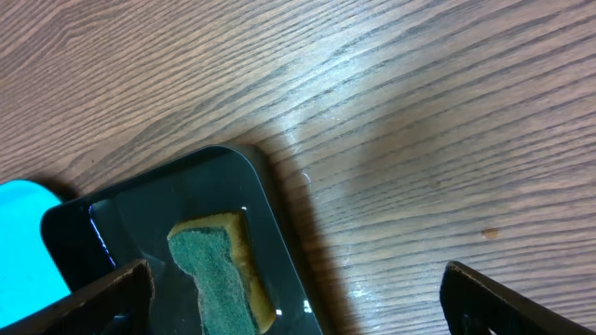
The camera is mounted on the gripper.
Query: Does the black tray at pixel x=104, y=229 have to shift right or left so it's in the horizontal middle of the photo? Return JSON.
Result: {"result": "right"}
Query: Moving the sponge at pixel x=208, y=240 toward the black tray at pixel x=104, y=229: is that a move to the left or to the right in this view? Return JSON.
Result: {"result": "left"}
